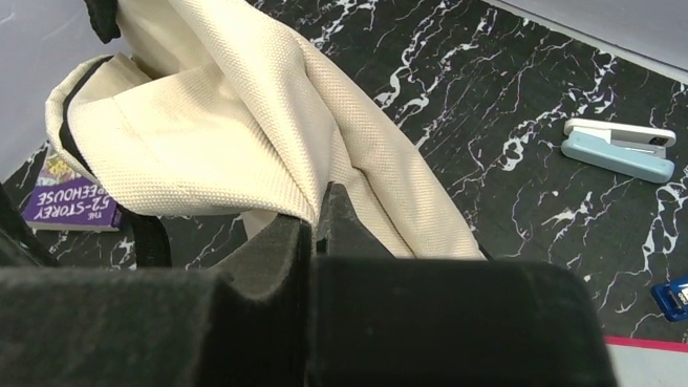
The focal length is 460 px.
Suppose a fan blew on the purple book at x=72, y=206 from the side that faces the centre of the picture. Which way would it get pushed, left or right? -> Left.
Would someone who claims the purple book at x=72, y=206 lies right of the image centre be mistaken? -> Yes.
